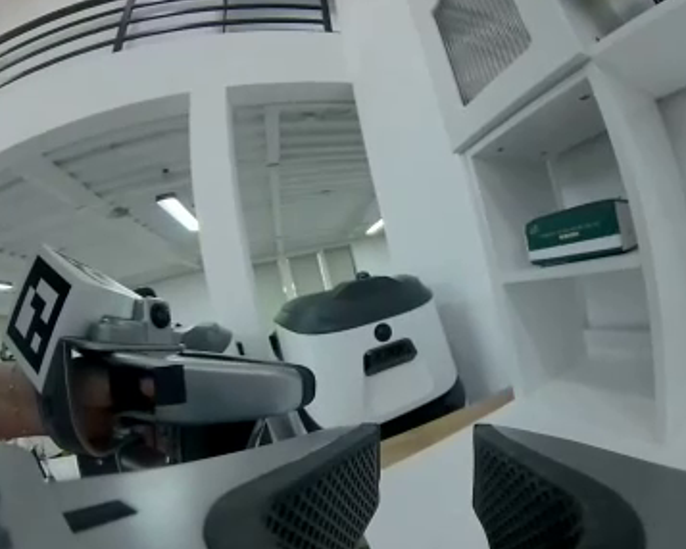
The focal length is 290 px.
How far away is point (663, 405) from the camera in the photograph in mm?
192

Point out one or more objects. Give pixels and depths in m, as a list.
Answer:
- tissue pack (579, 233): 0.320 m

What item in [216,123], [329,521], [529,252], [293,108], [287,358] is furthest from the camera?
[293,108]

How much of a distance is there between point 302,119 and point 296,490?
2828mm

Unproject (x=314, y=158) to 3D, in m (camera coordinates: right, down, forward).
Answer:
(-0.358, -1.278, 3.210)

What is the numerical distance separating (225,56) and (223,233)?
1.147m

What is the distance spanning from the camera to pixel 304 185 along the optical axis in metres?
3.816

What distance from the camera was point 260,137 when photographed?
8.507 feet

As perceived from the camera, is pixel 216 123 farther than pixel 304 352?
Yes

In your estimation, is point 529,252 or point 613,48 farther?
point 529,252

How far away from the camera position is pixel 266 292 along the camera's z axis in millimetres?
6176

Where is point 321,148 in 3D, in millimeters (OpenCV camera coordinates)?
(-267, -1319, 3032)

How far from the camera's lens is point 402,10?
3.386 feet

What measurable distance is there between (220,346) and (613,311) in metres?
1.043

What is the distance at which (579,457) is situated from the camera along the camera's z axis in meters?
0.059

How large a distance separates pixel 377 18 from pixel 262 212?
3424 mm

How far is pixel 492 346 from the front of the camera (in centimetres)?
90.1

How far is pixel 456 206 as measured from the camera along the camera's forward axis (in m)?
0.970
